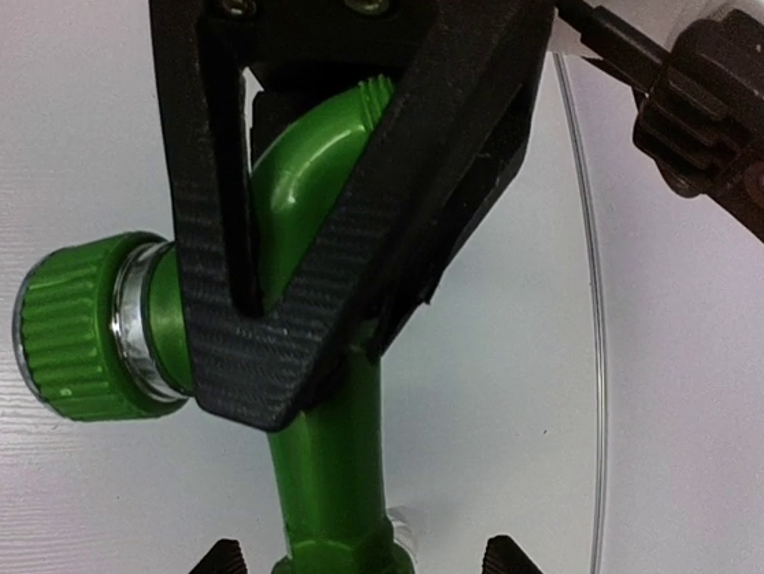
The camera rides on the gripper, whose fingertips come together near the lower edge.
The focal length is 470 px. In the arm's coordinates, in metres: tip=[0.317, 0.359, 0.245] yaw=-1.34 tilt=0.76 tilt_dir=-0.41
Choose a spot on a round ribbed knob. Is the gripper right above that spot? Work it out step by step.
Round ribbed knob: at (71, 333)
Spot straight below the gripper: (192, 435)
Offset right in the image ≈ -0.059 m
Offset up in the image ≈ 0.046 m
Image right, in the arm's axes = (cos(yaw), sin(yaw)) = (cos(-1.34), sin(-1.34)) = (0.229, -0.973)
Image up, in the arm's axes = (-sin(yaw), cos(yaw)) = (0.973, 0.229)
Move = offset right × image right + offset up × image up = -0.059 × (0.229, -0.973) + 0.046 × (0.973, 0.229) = (0.031, 0.068) m
New position = tip + move = (0.317, 0.359) + (0.031, 0.068) = (0.348, 0.427) m
Distance to move = √(0.031² + 0.068²) = 0.075 m
Lined up (within 0.02 m)? 0.075 ≥ 0.02, so no
